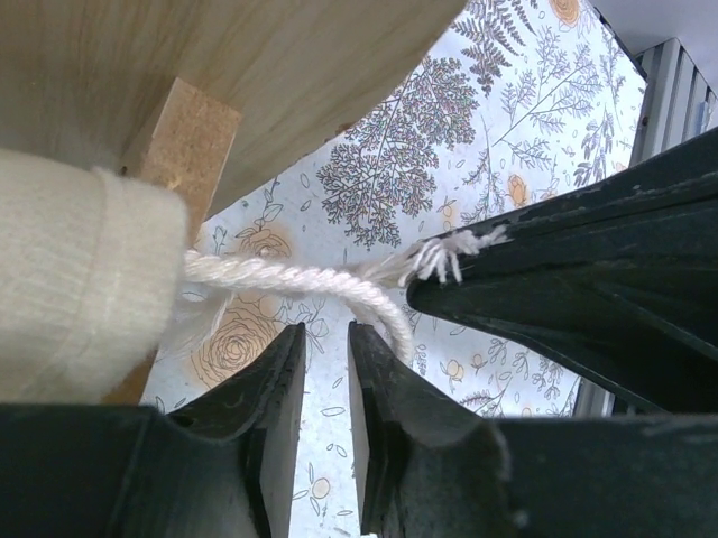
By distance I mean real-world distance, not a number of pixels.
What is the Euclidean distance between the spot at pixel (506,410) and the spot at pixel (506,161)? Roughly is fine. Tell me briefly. I get 16 centimeters.
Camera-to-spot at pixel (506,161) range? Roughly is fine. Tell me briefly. 32 centimeters.
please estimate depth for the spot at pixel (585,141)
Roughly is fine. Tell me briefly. I'd say 38 centimeters.
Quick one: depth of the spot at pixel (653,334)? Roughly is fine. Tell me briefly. The camera is 11 centimeters from the spot at pixel (653,334).
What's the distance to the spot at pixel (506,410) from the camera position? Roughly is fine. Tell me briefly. It's about 30 centimeters away.
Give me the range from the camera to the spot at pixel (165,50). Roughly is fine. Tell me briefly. Roughly 9 centimeters from the viewpoint.
